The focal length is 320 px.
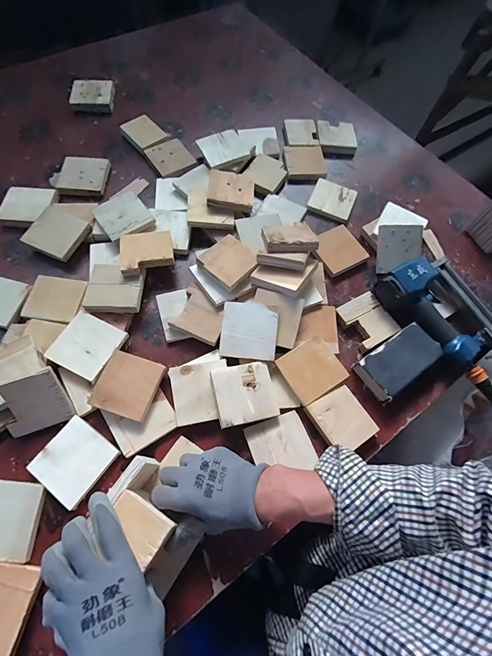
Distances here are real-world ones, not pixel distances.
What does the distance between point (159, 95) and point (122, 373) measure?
2.297ft

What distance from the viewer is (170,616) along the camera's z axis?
0.384 metres

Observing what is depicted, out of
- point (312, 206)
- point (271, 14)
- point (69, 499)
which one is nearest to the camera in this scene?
point (69, 499)

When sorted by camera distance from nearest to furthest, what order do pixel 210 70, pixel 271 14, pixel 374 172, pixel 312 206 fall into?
pixel 312 206
pixel 374 172
pixel 210 70
pixel 271 14

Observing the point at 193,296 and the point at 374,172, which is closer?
the point at 193,296

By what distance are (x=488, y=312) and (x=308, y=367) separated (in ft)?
1.186

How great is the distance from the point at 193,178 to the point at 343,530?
0.658m

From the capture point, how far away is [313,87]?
0.845m

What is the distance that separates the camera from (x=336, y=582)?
1.116 feet

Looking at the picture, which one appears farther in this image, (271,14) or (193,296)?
(271,14)

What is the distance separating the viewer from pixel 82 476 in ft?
1.439

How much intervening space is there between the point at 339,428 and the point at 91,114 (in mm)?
856

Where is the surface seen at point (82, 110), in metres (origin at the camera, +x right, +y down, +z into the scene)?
(-0.374, -0.499, 0.741)

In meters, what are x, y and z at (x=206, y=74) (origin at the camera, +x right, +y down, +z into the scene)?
(-0.100, -0.645, 0.823)

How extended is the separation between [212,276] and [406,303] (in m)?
0.340

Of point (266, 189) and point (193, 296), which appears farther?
point (266, 189)

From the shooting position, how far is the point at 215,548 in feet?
1.375

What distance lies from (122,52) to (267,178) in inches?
22.81

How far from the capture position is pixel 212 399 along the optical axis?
483 millimetres

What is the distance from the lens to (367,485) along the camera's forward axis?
13.39 inches

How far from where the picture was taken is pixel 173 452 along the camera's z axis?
45.7 centimetres

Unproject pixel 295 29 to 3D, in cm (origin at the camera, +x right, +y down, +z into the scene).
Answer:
(22.6, -136.7, 147.7)

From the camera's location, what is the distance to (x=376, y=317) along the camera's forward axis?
1.834ft
